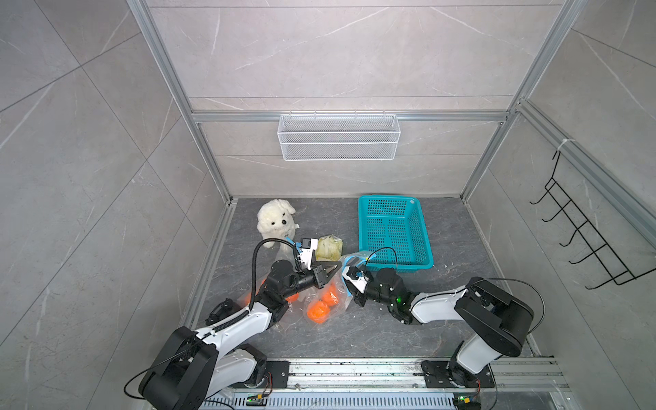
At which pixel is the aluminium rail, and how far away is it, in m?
(305, 374), 0.762 m
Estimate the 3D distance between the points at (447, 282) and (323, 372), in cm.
55.1
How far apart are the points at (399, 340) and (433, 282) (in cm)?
26.4
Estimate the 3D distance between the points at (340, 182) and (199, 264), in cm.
71.9
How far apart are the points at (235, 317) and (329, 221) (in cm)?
66.0
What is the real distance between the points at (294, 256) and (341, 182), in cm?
62.0
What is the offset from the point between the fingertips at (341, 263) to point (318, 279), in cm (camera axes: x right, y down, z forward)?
-6.5, 2.9, -8.0
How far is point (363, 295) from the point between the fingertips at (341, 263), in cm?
11.9
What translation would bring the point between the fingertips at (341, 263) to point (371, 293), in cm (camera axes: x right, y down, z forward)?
9.1, 8.7, -0.9
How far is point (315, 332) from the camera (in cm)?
83.3
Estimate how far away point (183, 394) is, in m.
0.41
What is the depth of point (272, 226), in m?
0.92
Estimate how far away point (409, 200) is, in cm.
109.2
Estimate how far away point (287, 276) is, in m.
0.62
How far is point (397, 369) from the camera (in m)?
0.76
